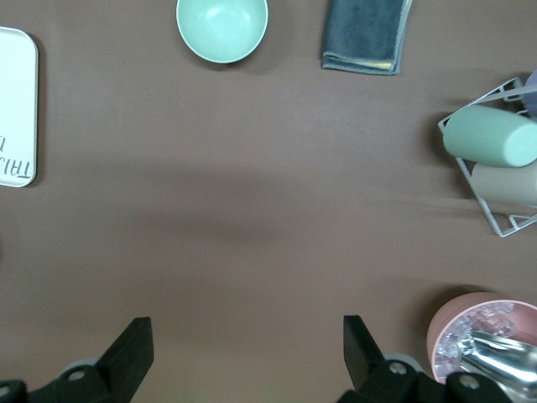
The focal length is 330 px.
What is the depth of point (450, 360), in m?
0.54
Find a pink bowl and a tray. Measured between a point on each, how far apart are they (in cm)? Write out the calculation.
Pink bowl: at (523, 316), depth: about 54.1 cm
Tray: at (18, 46), depth: about 54.3 cm
Difference across the image: about 96.4 cm
Depth difference = 54.3 - 54.1 = 0.2 cm
Straight-line distance = sqrt(difference across the image^2 + depth difference^2) = sqrt(96.4^2 + 0.2^2) = 96.4 cm
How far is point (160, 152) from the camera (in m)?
0.56
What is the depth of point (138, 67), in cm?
54.3
